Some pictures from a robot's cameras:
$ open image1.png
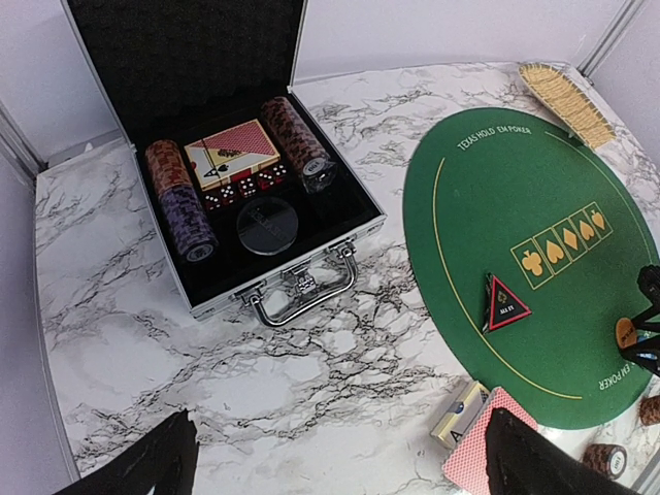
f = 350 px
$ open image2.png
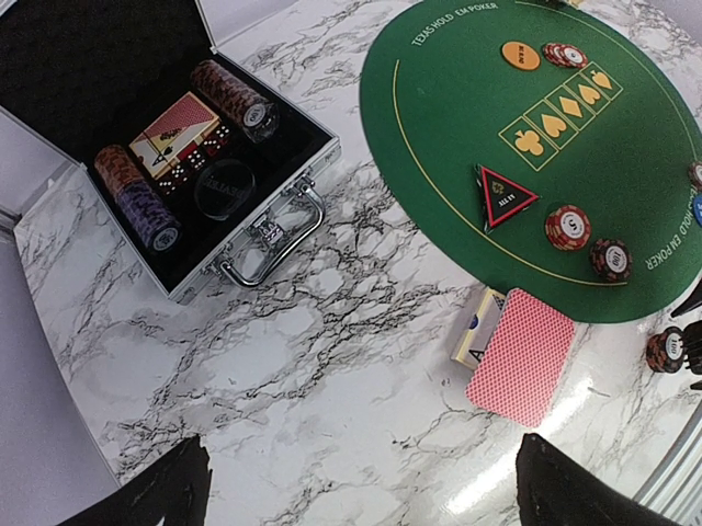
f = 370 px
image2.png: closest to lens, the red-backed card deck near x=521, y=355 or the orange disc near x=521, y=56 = The red-backed card deck.
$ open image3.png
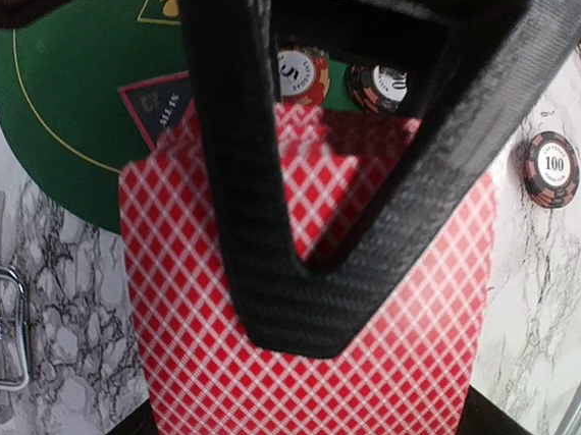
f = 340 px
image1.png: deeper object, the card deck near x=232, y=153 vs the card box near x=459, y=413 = The card deck.
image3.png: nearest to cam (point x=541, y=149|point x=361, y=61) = Point x=361, y=61.
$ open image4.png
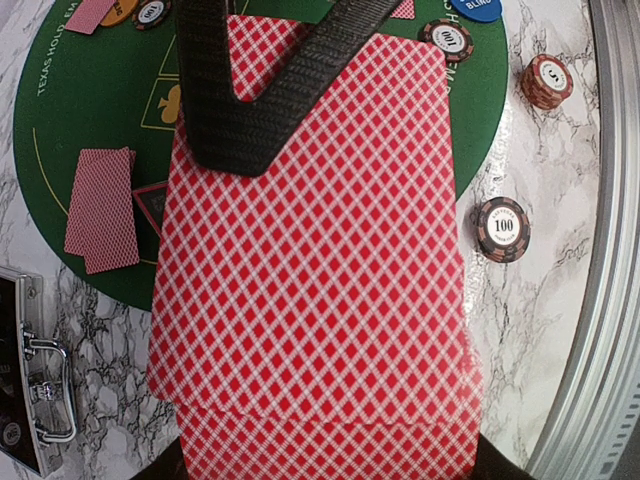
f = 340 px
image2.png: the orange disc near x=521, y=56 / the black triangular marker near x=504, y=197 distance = 8.5 in.
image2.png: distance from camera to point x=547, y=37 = 15.2 in.
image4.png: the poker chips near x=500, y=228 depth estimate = 8.1 in.
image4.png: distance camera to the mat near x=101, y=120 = 8.9 in.
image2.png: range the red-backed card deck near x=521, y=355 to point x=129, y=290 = 14.1 in.
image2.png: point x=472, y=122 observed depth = 13.7 in.
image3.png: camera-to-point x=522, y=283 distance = 6.7 in.
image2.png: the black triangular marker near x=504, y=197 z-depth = 12.4 in.
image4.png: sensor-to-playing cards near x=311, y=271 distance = 2.4 in.
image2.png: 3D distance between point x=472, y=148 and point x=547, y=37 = 9.6 in.
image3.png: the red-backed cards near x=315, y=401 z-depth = 2.1 in.
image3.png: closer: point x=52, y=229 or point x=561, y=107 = Point x=561, y=107.
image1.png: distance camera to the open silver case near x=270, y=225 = 13.3 in.
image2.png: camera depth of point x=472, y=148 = 13.4 in.
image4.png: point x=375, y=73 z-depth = 2.7 in.
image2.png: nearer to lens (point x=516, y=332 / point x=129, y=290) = Point x=516, y=332.
